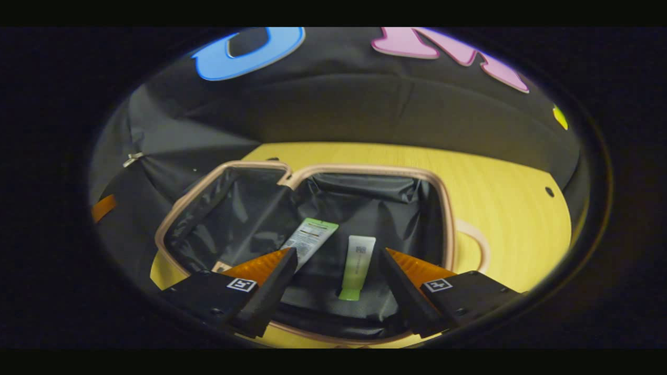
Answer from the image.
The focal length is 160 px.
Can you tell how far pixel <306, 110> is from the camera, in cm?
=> 37.4 centimeters
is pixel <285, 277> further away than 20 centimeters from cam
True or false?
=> false
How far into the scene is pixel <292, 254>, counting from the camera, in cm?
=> 12.7 centimeters
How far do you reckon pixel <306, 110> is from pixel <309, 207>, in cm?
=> 30.3 centimeters
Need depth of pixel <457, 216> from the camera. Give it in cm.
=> 21.6 centimeters
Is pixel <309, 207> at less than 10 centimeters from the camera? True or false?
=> false
